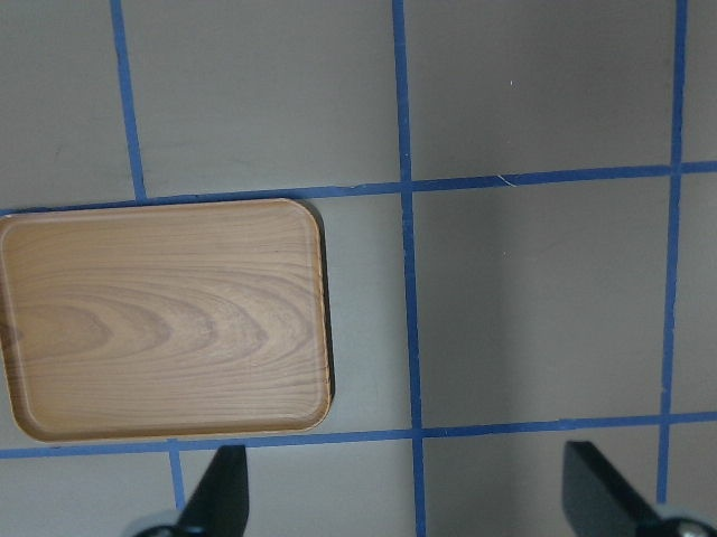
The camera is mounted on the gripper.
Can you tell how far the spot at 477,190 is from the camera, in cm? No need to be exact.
47 cm
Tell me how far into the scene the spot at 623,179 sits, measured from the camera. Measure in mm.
469 mm
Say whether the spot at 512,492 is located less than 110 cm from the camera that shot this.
yes
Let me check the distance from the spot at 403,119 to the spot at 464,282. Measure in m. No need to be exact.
0.16 m
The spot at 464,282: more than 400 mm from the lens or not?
yes
